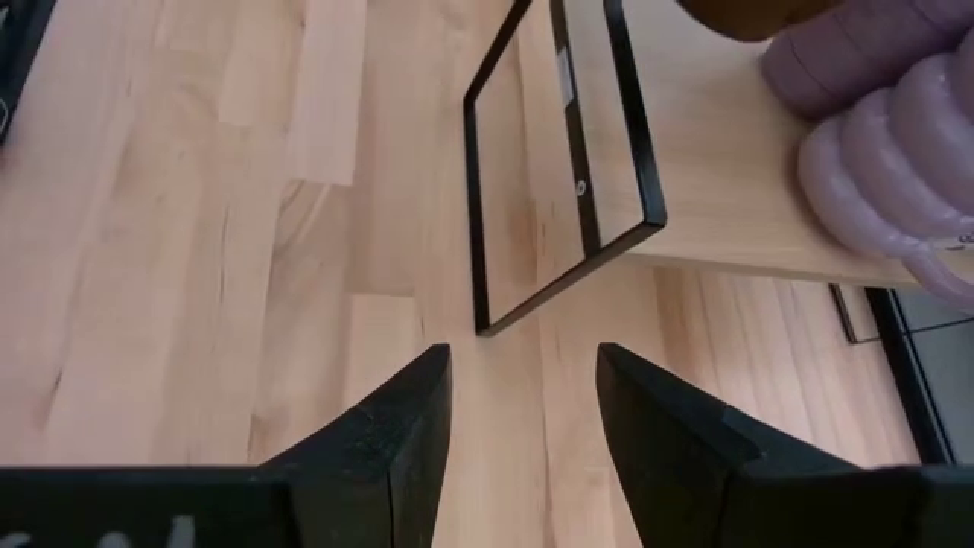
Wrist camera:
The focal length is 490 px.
Input: Which direction and how far sideways to align the fingertips with the lilac mug @ (x=888, y=154)? Answer in centimetres. Positive means right.
Output: +18.5
Input: Along the gripper's pointing direction, would the lilac mug @ (x=888, y=154) lie beyond a 30 centimetres advance?
Output: no
